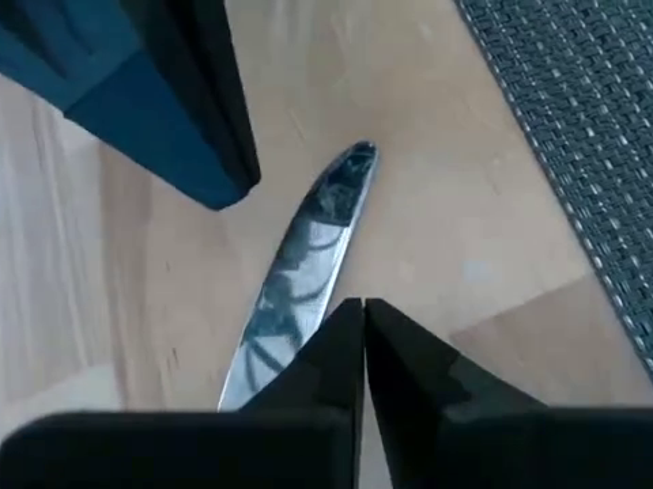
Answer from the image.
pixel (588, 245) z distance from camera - 10.7 centimeters
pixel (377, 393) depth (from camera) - 9.1 centimeters
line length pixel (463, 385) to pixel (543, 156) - 7.7 centimeters
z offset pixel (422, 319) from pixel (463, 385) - 4.5 centimeters
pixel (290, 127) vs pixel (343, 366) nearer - Pixel (343, 366)
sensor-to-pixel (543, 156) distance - 11.5 centimeters
